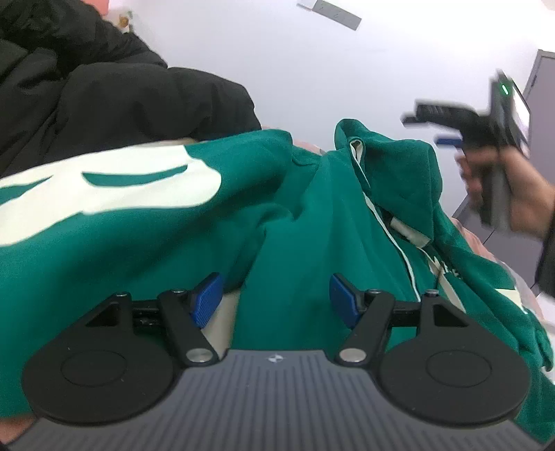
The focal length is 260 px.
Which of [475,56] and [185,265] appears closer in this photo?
[185,265]

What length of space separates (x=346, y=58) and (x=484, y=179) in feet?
4.243

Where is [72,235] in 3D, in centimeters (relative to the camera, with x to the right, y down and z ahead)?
(-9.6, 0.7, 9.2)

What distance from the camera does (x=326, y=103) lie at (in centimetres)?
133.2

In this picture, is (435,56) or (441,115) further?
(435,56)

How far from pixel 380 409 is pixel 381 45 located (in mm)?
1564

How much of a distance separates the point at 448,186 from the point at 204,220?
5.959ft

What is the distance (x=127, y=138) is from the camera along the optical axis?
0.245m

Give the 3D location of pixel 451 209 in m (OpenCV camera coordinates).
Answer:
(1.227, -0.081, 1.594)

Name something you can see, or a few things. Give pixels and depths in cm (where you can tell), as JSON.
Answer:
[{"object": "large green hoodie", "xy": [298, 215]}, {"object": "black puffy jacket", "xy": [103, 90], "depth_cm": 21.4}]

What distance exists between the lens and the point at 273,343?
136mm

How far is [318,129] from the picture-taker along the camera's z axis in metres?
1.413

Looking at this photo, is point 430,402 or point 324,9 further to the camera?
point 324,9

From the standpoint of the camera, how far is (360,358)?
0.058 meters

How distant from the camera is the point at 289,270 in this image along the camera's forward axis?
16.4cm

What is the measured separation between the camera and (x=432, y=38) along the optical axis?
104.5cm

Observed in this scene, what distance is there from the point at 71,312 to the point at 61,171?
0.121 metres

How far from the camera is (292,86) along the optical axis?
129.3cm
